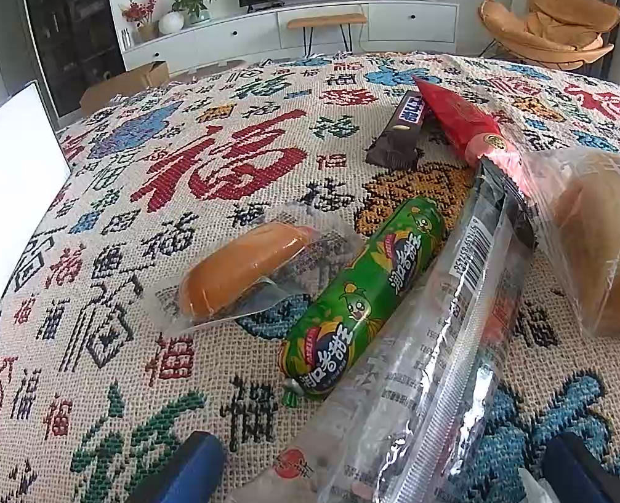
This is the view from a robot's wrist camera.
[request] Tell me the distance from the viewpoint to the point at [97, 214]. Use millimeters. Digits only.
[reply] 230
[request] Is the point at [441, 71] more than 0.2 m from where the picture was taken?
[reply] Yes.
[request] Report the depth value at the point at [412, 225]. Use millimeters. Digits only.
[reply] 142
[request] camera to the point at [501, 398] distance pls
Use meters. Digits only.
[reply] 0.103
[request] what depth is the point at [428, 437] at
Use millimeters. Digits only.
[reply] 74
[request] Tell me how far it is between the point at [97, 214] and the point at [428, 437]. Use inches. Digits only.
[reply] 9.6
